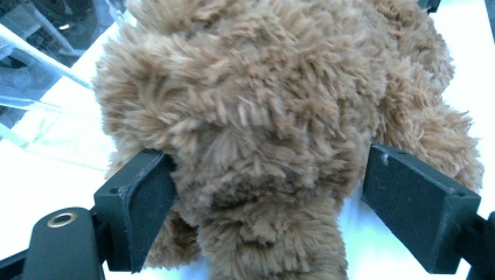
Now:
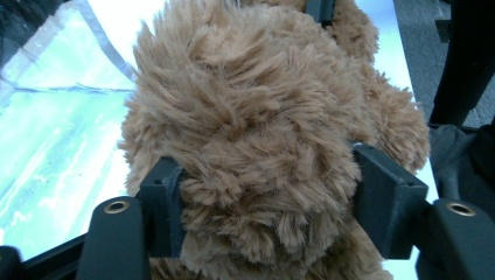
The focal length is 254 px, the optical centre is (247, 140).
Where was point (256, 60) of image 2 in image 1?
out of view
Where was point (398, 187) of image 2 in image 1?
on the gripper
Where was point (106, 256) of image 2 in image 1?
on the gripper
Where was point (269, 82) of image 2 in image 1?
out of view
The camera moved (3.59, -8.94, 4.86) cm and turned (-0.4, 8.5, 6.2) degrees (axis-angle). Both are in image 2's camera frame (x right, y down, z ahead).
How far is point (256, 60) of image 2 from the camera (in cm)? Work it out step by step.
In image 1: out of view, so can't triangulate
Depth: about 7.2 cm
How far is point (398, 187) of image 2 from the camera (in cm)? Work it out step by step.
In image 1: it moves with the camera, so can't triangulate
Depth: about 6.8 cm
